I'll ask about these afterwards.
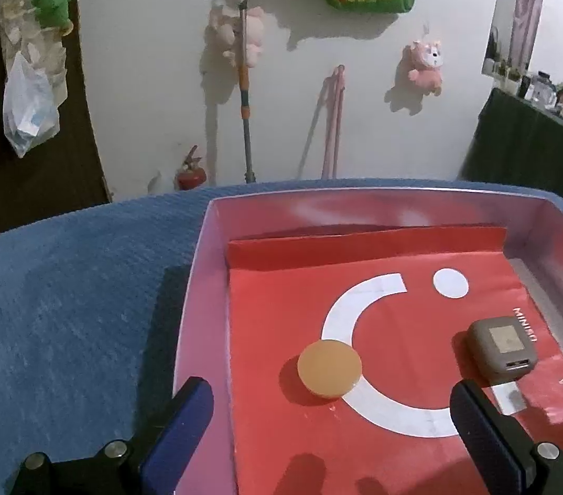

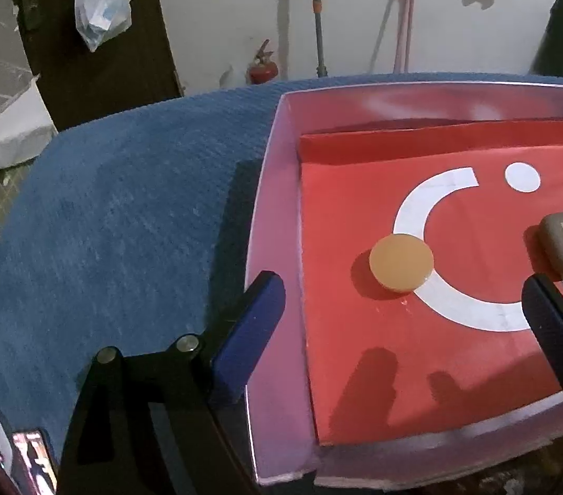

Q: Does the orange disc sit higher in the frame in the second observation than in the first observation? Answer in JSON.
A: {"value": "yes"}
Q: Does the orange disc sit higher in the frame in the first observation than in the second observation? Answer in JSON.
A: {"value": "no"}
